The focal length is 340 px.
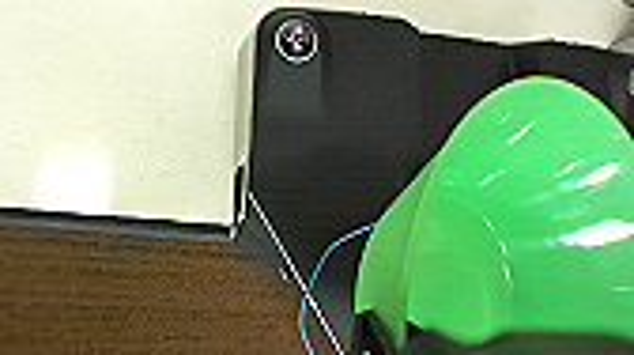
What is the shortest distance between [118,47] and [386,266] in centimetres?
72.9

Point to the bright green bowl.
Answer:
(530, 217)

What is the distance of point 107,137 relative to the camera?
67.5 centimetres

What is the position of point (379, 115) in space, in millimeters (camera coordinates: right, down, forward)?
(81, -81, 443)

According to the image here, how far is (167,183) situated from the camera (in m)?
0.691

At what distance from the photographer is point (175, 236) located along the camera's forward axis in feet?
2.249

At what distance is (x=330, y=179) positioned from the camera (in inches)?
16.46

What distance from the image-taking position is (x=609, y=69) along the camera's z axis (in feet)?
1.739

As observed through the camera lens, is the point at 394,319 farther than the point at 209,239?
No

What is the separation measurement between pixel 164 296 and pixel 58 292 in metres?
0.191

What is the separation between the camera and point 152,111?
2.265 ft

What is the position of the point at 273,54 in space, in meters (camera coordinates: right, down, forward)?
(-0.054, -0.155, 0.432)

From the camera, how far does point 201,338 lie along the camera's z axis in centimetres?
69.9

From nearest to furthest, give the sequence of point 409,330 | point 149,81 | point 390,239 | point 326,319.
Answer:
1. point 409,330
2. point 390,239
3. point 326,319
4. point 149,81

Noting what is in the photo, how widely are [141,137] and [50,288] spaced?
33.4 centimetres

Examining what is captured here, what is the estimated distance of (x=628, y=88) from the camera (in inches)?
20.67

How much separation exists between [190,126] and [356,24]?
1.330 feet

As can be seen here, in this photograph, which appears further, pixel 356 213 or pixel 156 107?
pixel 156 107
